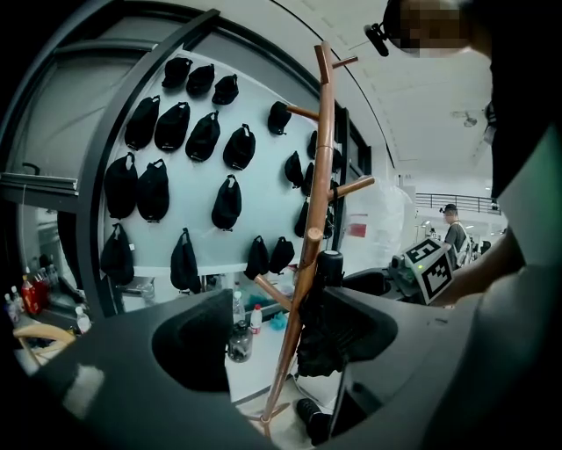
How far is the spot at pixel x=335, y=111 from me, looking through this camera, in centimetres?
128.3 centimetres
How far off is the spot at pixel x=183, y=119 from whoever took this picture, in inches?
16.1 inches
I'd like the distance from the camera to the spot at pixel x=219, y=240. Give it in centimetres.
65.3 centimetres
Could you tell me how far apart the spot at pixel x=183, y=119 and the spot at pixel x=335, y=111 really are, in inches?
66.7 inches
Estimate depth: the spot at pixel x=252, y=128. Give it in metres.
0.687 metres
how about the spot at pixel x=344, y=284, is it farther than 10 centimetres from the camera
yes
